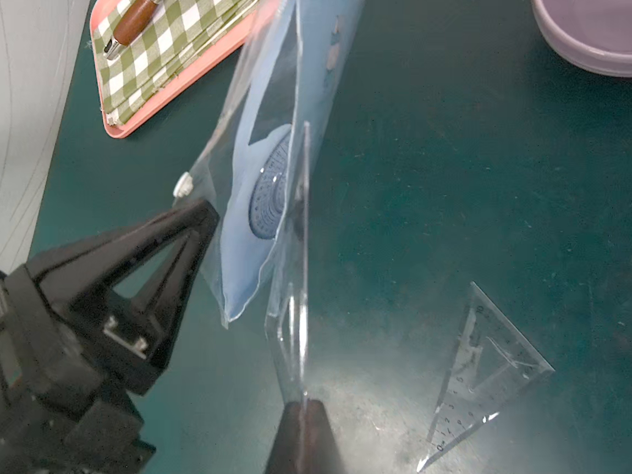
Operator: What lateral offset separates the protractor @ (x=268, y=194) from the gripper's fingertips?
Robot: 16 mm left
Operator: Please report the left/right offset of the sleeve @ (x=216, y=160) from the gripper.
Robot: 39 mm left
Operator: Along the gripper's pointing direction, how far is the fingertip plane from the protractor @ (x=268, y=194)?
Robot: About 122 mm
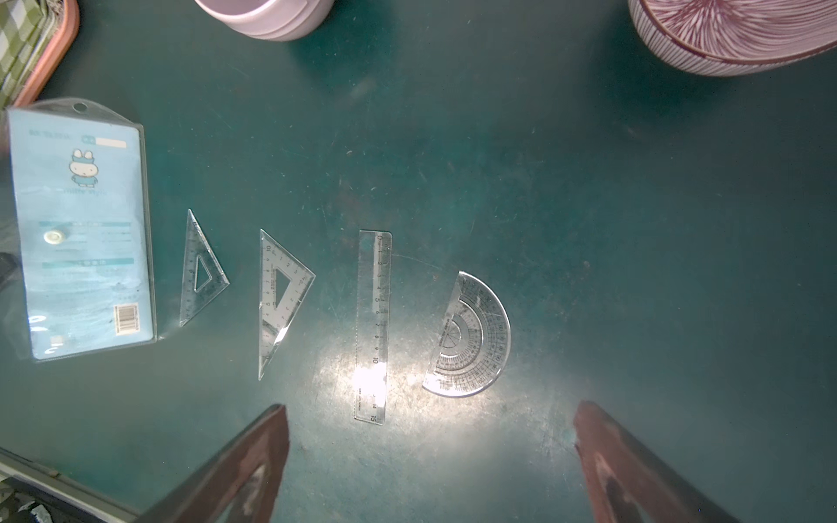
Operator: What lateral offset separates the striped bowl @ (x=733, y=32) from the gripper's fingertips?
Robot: 149 mm right
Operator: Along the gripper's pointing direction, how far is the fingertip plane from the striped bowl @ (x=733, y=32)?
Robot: About 111 mm
